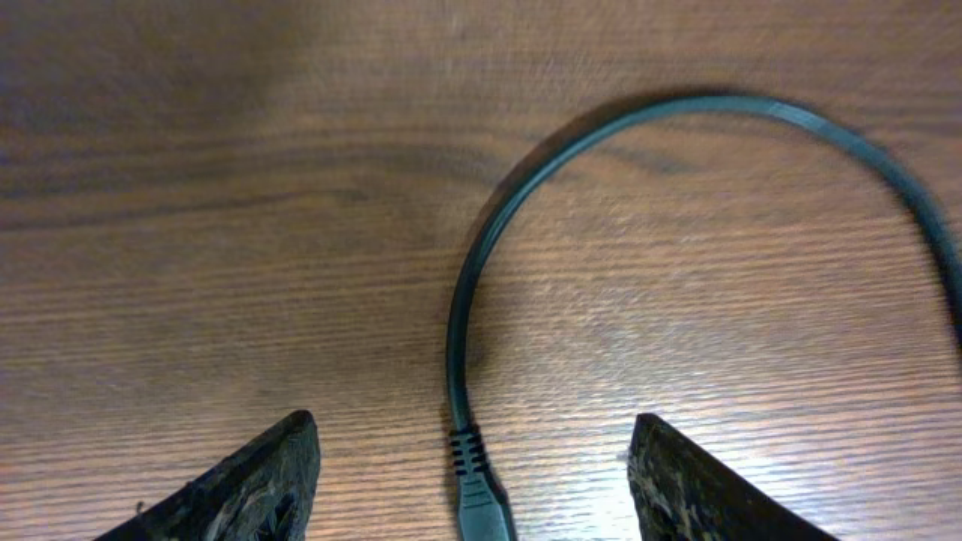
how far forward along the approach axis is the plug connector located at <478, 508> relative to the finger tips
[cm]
About 2.3 cm
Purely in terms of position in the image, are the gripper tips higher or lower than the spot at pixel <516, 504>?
Higher
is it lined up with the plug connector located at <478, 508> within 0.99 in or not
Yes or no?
No
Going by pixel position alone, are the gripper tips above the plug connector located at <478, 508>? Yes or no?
Yes
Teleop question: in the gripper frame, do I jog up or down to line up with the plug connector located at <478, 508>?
Down
